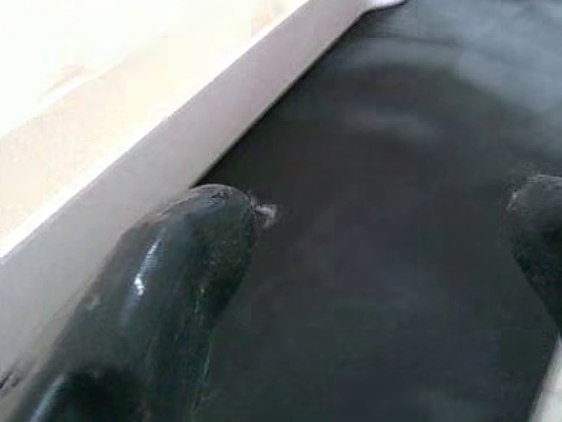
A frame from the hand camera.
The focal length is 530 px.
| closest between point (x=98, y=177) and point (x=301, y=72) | Point (x=98, y=177) |
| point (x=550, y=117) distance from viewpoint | 230 millimetres |
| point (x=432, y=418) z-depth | 138 millimetres |
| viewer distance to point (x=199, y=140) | 200 millimetres |
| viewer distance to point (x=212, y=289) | 81 millimetres |
